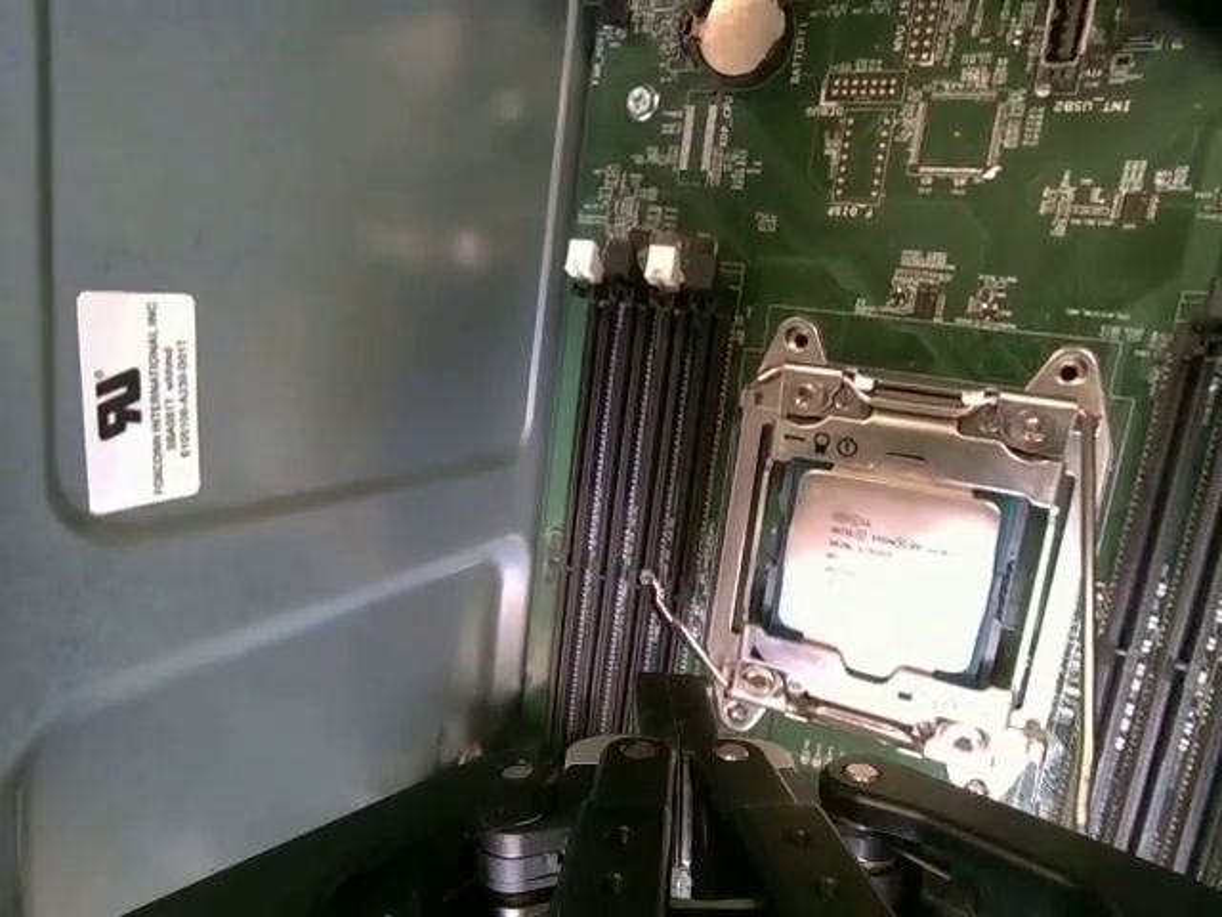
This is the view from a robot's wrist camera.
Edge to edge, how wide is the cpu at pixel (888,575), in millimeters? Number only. 43
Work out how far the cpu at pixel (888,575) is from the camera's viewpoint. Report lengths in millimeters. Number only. 163
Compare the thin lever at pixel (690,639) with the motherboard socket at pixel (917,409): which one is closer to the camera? motherboard socket
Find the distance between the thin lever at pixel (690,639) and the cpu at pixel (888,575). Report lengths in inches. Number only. 2.1
